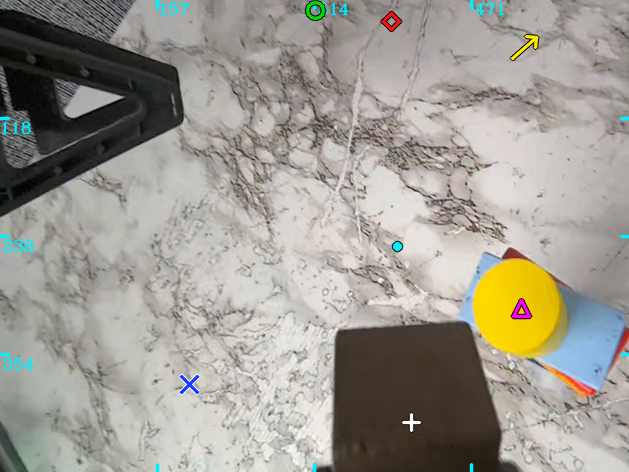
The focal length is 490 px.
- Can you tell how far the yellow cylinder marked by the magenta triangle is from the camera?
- About 15.5 centimeters.
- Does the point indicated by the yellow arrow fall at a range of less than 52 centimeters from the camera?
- Yes
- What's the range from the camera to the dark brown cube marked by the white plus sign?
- I'd say 8.8 centimeters.
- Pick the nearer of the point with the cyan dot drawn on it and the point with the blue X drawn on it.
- It's the point with the cyan dot drawn on it.
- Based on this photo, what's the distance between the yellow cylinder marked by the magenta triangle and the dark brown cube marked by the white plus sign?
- I get 8.5 centimeters.
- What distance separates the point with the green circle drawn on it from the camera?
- Around 48.5 centimeters.
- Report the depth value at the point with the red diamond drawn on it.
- The point with the red diamond drawn on it sits about 43.1 centimeters away.
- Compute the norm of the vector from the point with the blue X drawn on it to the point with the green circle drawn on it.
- Looks like 33.9 centimeters.
